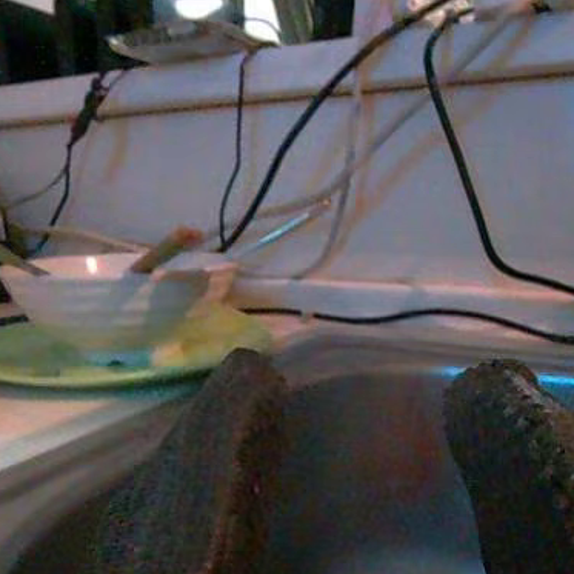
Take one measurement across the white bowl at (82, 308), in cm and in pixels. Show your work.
Real size ≈ 10.3 cm
Edge pixels: (22, 308), (193, 308)
Size in the image = 193 - 22 = 171 px
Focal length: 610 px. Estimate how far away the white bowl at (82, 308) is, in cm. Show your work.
Depth = focal length · real size / size in the image = 610 · 10.3 / 171 = 36.7 cm
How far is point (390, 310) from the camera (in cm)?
51.2
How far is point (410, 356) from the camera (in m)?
0.425
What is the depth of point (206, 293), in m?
0.387
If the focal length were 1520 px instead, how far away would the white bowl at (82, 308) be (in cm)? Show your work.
Depth = focal length · real size / size in the image = 1520 · 10.3 / 171 = 91.6 cm
